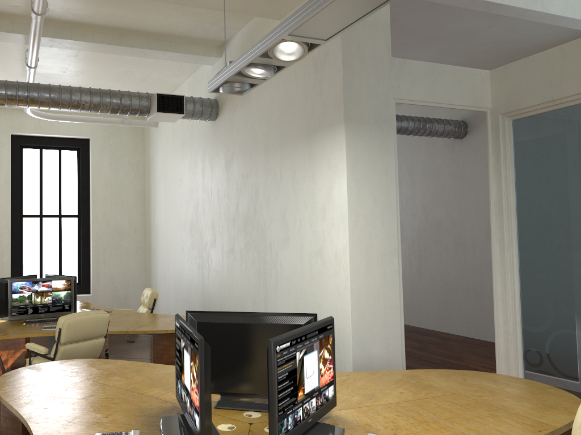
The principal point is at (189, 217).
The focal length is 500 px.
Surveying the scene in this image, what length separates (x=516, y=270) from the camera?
4876mm

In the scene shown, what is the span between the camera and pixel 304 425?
2454 mm

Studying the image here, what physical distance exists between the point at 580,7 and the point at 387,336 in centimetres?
443

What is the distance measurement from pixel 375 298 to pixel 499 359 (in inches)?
63.8

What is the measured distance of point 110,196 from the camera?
1069 cm

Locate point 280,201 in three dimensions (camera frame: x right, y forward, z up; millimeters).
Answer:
(986, 5512, 171)

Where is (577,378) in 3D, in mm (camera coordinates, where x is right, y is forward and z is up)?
(3370, 4378, -1399)

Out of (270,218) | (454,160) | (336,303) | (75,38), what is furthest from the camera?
(454,160)

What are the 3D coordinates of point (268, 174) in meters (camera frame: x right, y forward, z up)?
(0.89, 5.77, 0.49)

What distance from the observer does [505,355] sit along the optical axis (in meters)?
4.92

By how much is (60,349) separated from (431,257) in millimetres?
7361

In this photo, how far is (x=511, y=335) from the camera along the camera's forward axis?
4.89 metres

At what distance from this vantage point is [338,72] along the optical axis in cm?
454

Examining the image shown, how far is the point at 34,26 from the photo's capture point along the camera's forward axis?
5.29 metres

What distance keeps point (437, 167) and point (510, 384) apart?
22.2ft

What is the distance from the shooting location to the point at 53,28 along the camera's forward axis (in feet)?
20.6

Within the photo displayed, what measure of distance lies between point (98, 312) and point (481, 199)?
22.3ft

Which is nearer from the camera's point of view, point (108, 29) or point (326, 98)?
point (326, 98)

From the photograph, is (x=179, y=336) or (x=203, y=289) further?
(x=203, y=289)

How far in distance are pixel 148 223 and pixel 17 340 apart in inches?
136

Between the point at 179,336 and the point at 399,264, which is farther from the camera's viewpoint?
the point at 399,264

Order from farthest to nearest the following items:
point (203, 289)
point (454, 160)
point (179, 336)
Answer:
1. point (454, 160)
2. point (203, 289)
3. point (179, 336)

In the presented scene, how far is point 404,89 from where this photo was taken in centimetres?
470
